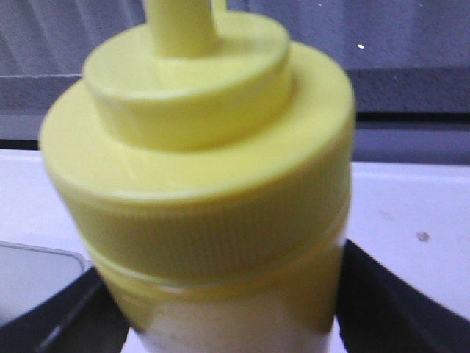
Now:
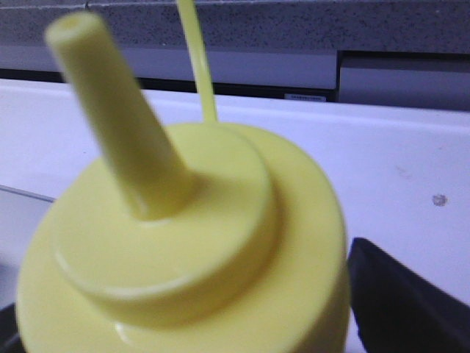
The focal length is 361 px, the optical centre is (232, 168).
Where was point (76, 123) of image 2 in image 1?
hidden
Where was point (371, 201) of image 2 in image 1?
[363, 240]
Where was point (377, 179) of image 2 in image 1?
[364, 221]
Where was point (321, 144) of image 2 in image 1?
hidden
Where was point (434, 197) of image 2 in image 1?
[417, 234]
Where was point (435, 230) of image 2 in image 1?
[425, 262]
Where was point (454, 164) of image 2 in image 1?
[427, 206]
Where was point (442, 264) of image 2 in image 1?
[438, 291]
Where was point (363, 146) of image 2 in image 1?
hidden
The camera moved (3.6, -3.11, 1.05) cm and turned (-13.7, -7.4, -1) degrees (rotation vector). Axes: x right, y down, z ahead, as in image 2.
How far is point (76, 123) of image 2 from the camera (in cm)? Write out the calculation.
In image 1: hidden, so can't triangulate
Depth ≈ 38.3 cm
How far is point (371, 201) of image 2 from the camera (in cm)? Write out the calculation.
In image 1: (363, 240)
Lens distortion: small
With the camera's turn undone = (363, 240) rotated by (13.7, 7.4, 1) degrees = (415, 157)
Shift in x = 415 - 371 = 44 px
Pixels from centre = 415 - 232 = 183 px
Depth = (focal length · move right - pixels from centre · move ahead) / shift = (361 · 3.6 - 183 · 1.05) / 44 = (1299.6 - 192.15) / 44 = 1107.45 / 44 = 25.2 cm
